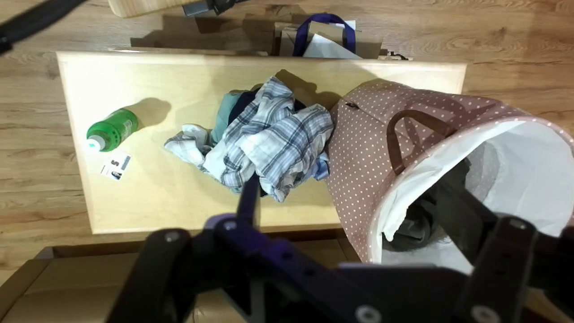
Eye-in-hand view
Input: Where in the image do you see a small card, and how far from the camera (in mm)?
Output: (115, 164), 883 mm
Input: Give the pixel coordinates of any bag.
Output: (359, 148)
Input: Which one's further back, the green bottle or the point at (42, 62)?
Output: point at (42, 62)
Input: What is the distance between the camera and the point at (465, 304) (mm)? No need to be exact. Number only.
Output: 72
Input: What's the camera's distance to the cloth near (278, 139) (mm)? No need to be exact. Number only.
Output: 736
